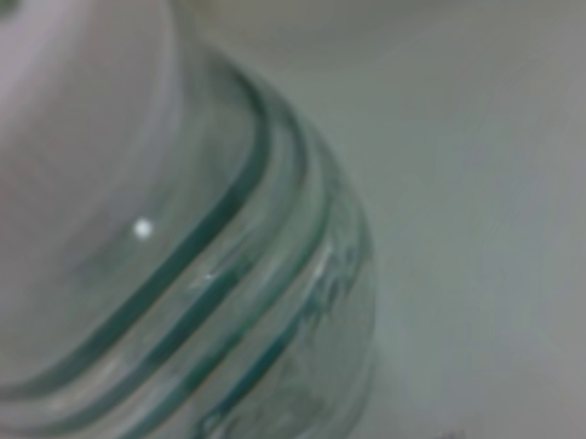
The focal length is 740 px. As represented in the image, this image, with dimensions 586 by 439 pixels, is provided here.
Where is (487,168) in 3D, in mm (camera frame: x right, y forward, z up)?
(57, 218, 15)

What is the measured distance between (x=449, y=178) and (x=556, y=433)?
0.250 ft

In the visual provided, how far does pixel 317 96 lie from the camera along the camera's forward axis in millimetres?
231

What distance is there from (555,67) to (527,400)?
10.0cm

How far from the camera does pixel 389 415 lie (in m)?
0.199

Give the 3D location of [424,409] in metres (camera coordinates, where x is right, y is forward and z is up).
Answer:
(0.035, 0.199, -0.051)

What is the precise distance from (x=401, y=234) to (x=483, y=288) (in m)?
0.028

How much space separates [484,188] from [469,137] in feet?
0.055

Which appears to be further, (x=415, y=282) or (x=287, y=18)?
(x=287, y=18)

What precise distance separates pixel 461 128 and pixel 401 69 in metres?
0.027

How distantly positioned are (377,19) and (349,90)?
0.085ft

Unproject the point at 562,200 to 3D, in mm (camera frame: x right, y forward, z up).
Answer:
(77, 213, 6)

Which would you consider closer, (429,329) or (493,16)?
(429,329)

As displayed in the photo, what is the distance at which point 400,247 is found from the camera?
214 millimetres

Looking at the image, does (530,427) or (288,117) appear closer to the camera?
(530,427)

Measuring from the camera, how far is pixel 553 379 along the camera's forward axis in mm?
198

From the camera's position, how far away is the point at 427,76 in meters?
0.229

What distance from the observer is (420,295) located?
20.9 cm

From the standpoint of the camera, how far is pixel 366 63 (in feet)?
0.765

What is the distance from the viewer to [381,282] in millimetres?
211

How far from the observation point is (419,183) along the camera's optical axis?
0.718ft
